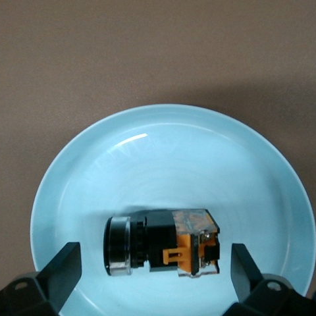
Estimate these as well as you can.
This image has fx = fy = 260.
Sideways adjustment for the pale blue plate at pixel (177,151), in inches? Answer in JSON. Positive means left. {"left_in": -0.5}
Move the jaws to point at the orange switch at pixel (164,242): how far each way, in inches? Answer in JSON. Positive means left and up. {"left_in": -0.2, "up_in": 0.7}
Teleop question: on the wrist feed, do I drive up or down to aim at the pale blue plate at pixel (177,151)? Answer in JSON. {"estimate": "up"}
